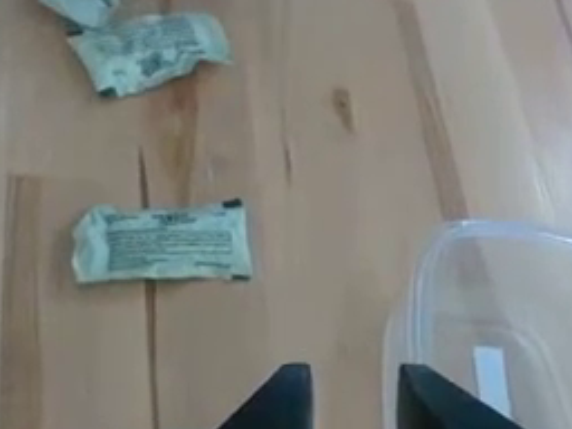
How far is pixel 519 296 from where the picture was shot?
0.283m

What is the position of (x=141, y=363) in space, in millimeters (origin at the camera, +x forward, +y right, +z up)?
(224, -45, -46)

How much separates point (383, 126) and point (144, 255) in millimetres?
122

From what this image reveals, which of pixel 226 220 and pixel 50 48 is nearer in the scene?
pixel 226 220

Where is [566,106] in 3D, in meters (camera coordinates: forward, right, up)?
(0.352, 0.135, 0.052)

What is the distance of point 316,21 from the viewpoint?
32.8 cm

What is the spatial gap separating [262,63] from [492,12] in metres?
0.137

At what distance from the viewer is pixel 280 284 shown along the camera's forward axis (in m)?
0.253

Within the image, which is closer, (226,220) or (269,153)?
(226,220)

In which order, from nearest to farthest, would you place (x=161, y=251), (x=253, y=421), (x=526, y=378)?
1. (x=253, y=421)
2. (x=161, y=251)
3. (x=526, y=378)

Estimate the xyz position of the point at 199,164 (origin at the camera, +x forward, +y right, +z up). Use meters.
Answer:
(0.270, -0.031, 0.018)

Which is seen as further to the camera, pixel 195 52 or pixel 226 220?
pixel 195 52

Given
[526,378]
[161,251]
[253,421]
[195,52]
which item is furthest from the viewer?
[195,52]

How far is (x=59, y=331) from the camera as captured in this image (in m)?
0.222

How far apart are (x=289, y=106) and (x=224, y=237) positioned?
2.90 inches

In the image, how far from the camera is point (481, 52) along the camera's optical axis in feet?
1.157

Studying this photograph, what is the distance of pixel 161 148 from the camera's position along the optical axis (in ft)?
0.880

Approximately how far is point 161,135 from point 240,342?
0.276 feet

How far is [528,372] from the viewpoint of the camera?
0.872 ft

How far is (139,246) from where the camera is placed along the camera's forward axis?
238 mm

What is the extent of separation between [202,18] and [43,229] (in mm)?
118

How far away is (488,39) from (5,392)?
27.1cm

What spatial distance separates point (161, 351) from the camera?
22.8 cm
